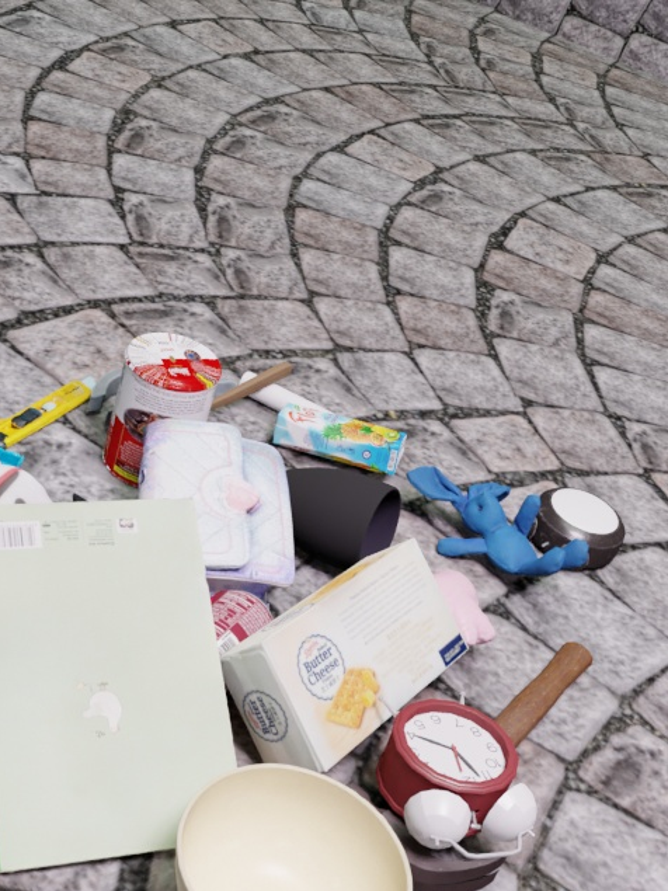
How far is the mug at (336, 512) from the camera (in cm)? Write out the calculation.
Edge pixels: (291, 514), (399, 514)
Actual size ≈ 9.6 cm
Apparent size = 399 - 291 = 108 px
Focal length ≈ 1290 px
Distance = focal length × actual size / apparent size = 1290 × 9.6 / 108 = 114.7 cm
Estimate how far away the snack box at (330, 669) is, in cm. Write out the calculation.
Edge pixels: (245, 727), (444, 595)
Actual size ≈ 18.2 cm
Apparent size = √((444 - 245)² + (727 - 595)²) = 239 px
Distance = focal length × actual size / apparent size = 1290 × 18.2 / 239 = 98.2 cm
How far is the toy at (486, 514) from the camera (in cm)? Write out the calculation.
Edge pixels: (408, 473), (587, 559)
Actual size ≈ 18.5 cm
Apparent size = √((587 - 408)² + (559 - 473)²) = 199 px
Distance = focal length × actual size / apparent size = 1290 × 18.5 / 199 = 119.9 cm
